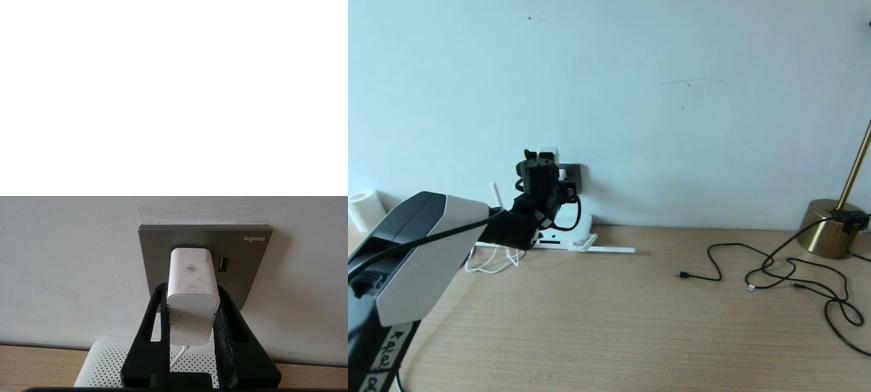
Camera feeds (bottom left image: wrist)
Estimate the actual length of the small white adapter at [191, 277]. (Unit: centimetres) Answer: Taking its longest dimension, the small white adapter at [191, 277] measures about 7.1 centimetres.
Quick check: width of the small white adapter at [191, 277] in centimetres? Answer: The breadth of the small white adapter at [191, 277] is about 2.9 centimetres.
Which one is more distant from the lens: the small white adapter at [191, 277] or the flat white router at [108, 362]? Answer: Between the flat white router at [108, 362] and the small white adapter at [191, 277], the one that lies farther from the camera is the flat white router.
